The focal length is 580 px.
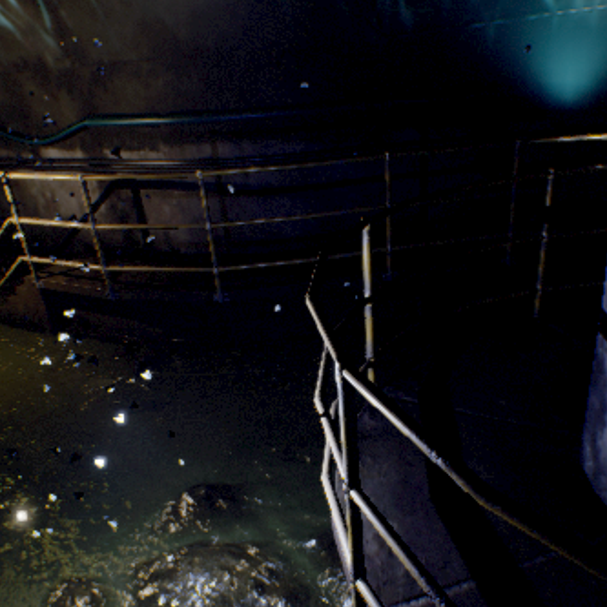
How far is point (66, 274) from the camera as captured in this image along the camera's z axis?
7.41 metres

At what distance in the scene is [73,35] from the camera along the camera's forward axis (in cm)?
717

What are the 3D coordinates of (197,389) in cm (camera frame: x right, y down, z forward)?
(-116, 98, 642)

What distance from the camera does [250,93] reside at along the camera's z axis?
22.6 ft

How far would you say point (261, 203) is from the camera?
24.2 ft

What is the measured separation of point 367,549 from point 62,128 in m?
7.29

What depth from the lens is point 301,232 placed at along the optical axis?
7546 mm

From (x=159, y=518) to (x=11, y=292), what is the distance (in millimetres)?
6294

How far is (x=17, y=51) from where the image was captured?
781 cm

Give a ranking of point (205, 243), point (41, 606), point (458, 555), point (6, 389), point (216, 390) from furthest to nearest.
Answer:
point (205, 243) > point (6, 389) > point (216, 390) > point (41, 606) > point (458, 555)

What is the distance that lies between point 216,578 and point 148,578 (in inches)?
19.0

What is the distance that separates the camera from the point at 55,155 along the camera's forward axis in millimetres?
8422

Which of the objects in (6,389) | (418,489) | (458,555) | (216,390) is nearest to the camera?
(458,555)

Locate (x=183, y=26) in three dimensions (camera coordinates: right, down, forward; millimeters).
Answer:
(-1249, -2865, 6578)

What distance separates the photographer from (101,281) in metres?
7.02

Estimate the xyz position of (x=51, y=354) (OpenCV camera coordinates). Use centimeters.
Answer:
(-322, 70, 763)

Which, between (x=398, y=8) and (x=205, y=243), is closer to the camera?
(x=398, y=8)

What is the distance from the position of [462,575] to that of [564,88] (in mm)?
6419

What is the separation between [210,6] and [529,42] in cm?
364

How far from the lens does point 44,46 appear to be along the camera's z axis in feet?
24.7

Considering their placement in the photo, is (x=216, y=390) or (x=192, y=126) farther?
(x=192, y=126)

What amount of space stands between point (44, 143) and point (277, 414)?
514 cm
